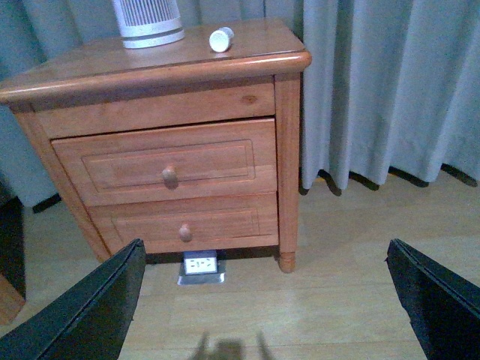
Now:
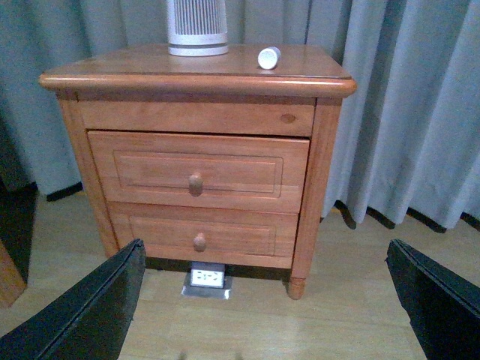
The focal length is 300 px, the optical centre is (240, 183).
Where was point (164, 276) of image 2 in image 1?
[158, 269]
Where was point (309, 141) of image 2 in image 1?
[274, 119]
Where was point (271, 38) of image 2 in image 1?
[229, 14]
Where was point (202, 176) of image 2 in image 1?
[174, 169]
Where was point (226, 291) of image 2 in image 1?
[221, 275]
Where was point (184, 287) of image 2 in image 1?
[179, 277]
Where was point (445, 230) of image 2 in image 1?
[427, 184]
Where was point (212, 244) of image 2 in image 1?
[198, 233]
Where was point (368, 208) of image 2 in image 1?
[351, 173]
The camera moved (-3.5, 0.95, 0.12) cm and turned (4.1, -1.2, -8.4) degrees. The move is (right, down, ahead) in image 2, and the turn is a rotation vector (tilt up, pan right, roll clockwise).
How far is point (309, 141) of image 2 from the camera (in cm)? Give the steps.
Same point in image 1: (274, 119)
Lens distortion: small
With the camera's turn undone = (274, 119) rotated by (-4.1, 1.2, 8.4) degrees = (287, 147)
Disparity in x = 287 - 309 = -22 px
Pixels from centre = 287 - 240 = 47 px
Depth = (focal length * move right - pixels from centre * move ahead) / disparity = (300 * (-3.5) - 47 * 0.12) / (-22) = (-1050 - 5.64) / (-22) = -1055.64 / (-22) = 48.0 cm
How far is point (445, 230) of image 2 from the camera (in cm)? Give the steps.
Same point in image 1: (427, 184)
Lens distortion: small
With the camera's turn undone = (427, 184) rotated by (-4.1, 1.2, 8.4) degrees = (433, 234)
Disparity in x = 433 - 445 = -12 px
Pixels from centre = 433 - 240 = 193 px
Depth = (focal length * move right - pixels from centre * move ahead) / disparity = (300 * (-3.5) - 193 * 0.12) / (-12) = (-1050 - 23.16) / (-12) = -1073.16 / (-12) = 89.4 cm
